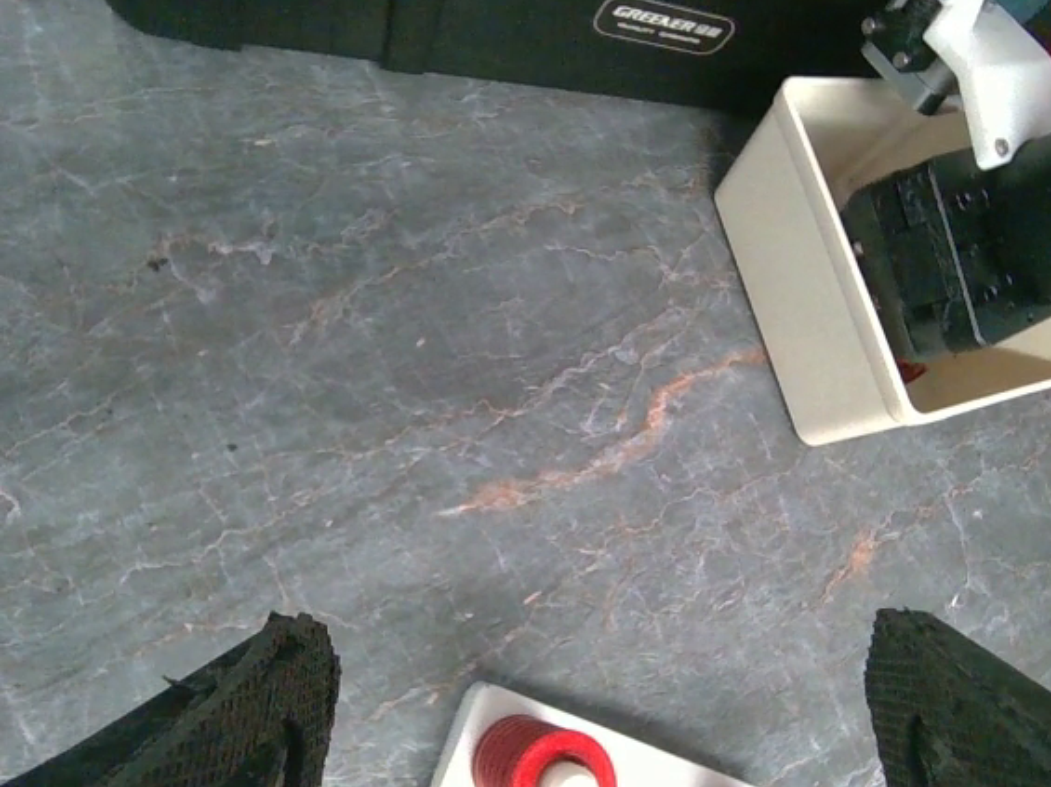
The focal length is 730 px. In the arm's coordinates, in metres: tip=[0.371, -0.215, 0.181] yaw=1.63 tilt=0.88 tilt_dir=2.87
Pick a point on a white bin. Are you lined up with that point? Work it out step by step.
White bin: pixel (832, 134)
Spot straight below the gripper: (430, 701)
Error right in the image ≈ 0.150 m
Error up in the image ≈ 0.240 m
Image right, in the arm's axes = (cos(yaw), sin(yaw)) = (cos(1.63), sin(1.63)) = (-0.059, 0.998)
Image up, in the arm's axes = (-sin(yaw), cos(yaw)) = (-0.998, -0.059)
Move = error right × image right + error up × image up = 0.150 × (-0.059, 0.998) + 0.240 × (-0.998, -0.059) = (-0.248, 0.136) m
Goal = tip + move = (0.371, -0.215) + (-0.248, 0.136) = (0.123, -0.079) m
Length of the move = √((-0.248)² + 0.136²) = 0.283 m
Lined up (within 0.02 m)? 0.283 ≥ 0.02, so no
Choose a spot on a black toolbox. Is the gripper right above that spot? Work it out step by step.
Black toolbox: pixel (713, 41)
Spot straight below the gripper: (430, 701)
Error right in the image ≈ 0.088 m
Error up in the image ≈ 0.266 m
Image right, in the arm's axes = (cos(yaw), sin(yaw)) = (cos(1.63), sin(1.63)) = (-0.059, 0.998)
Image up, in the arm's axes = (-sin(yaw), cos(yaw)) = (-0.998, -0.059)
Move = error right × image right + error up × image up = 0.088 × (-0.059, 0.998) + 0.266 × (-0.998, -0.059) = (-0.271, 0.072) m
Goal = tip + move = (0.371, -0.215) + (-0.271, 0.072) = (0.100, -0.143) m
Length of the move = √((-0.271)² + 0.072²) = 0.280 m
Lined up (within 0.02 m)? 0.280 ≥ 0.02, so no
